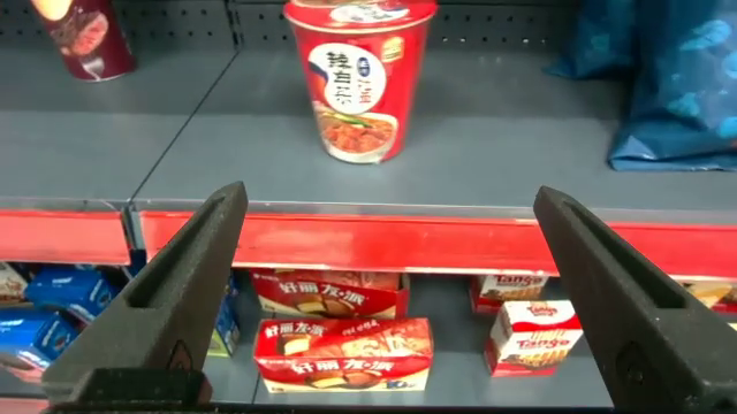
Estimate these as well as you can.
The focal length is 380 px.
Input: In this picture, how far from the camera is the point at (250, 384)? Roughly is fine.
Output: 615mm
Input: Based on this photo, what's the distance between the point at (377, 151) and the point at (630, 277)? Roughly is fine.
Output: 225mm
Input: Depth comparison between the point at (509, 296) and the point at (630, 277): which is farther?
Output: the point at (509, 296)
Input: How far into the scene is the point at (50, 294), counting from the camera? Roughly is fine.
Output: 563mm
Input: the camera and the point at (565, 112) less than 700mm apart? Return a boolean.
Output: true
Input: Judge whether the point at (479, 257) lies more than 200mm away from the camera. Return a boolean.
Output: true
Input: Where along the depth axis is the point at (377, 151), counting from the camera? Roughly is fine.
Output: 295mm
